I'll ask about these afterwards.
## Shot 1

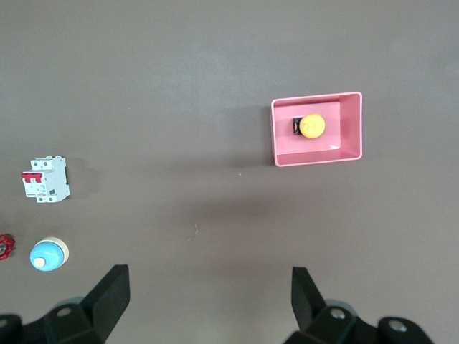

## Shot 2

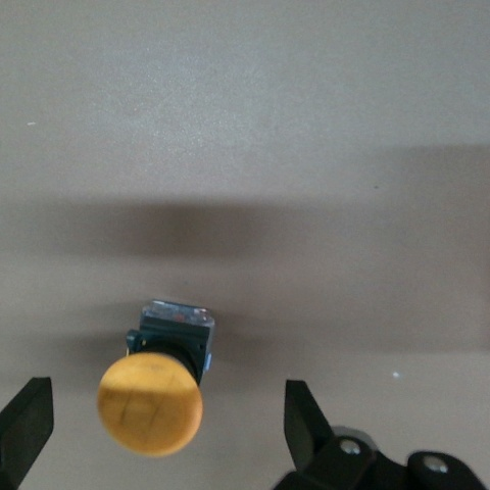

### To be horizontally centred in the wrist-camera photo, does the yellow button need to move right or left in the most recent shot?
Right

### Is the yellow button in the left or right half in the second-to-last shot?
Right

